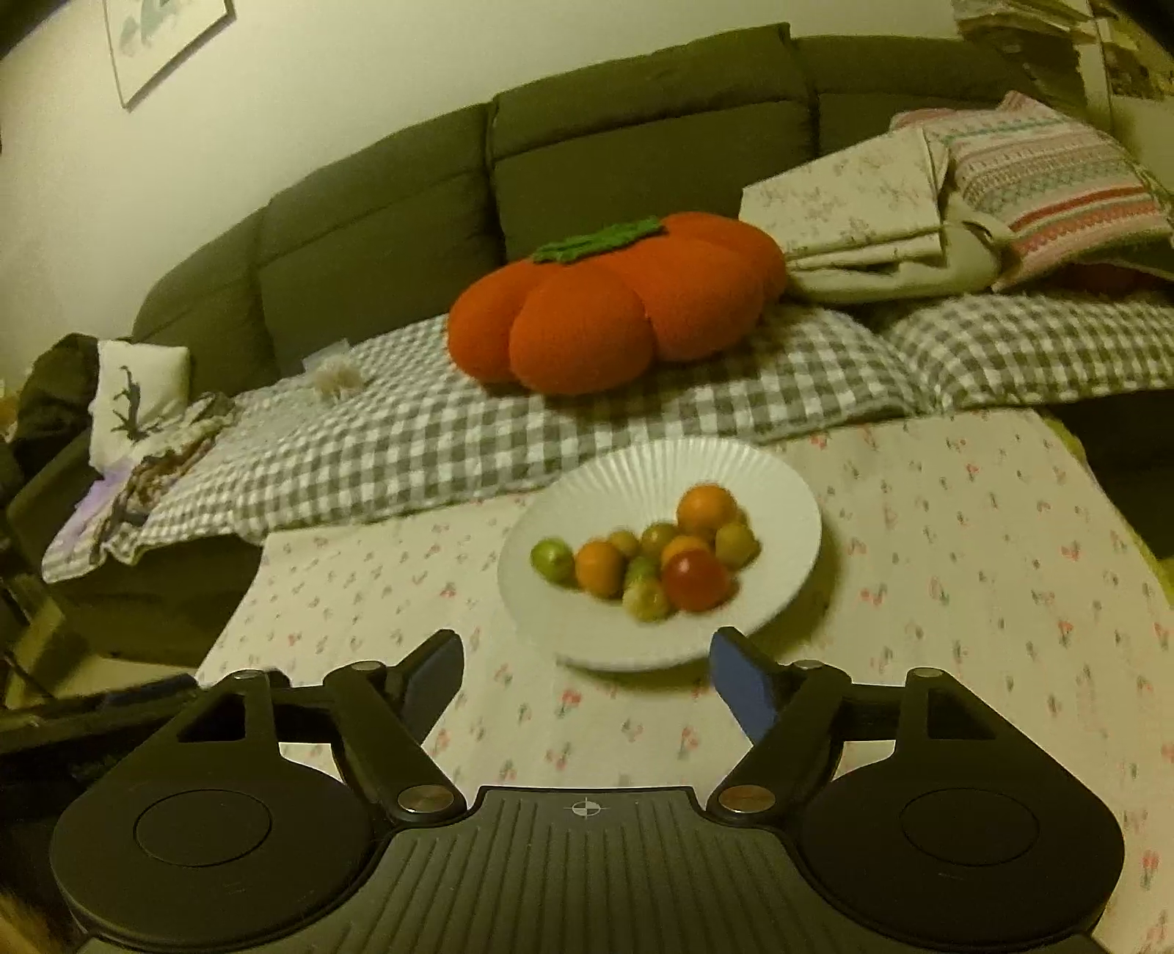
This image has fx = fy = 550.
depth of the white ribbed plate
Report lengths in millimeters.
419
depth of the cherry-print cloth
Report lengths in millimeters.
294
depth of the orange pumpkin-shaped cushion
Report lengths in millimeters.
440
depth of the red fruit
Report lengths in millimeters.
303
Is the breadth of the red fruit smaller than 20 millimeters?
No.
